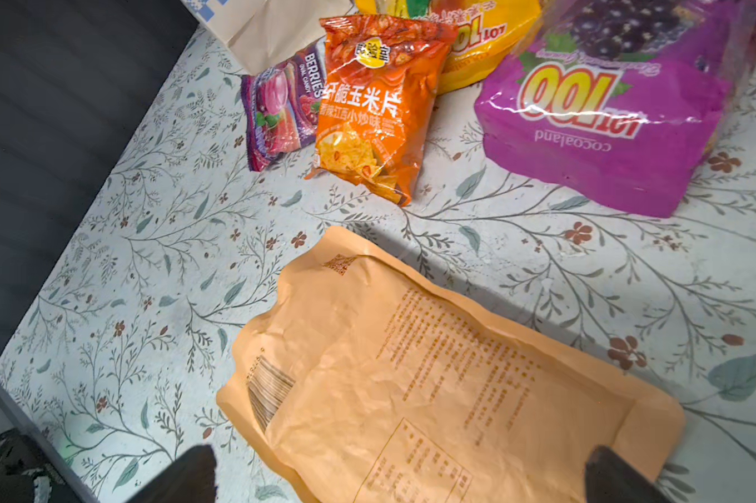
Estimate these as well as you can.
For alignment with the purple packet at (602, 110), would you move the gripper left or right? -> right
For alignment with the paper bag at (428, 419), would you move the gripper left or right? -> right
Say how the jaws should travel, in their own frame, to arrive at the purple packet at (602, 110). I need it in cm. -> right 11 cm; up 6 cm; forward 15 cm
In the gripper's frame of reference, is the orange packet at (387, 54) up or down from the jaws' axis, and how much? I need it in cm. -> up 9 cm
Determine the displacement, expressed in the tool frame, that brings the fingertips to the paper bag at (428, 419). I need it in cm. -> right 2 cm; down 9 cm; forward 9 cm
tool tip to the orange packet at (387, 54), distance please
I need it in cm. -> 29 cm
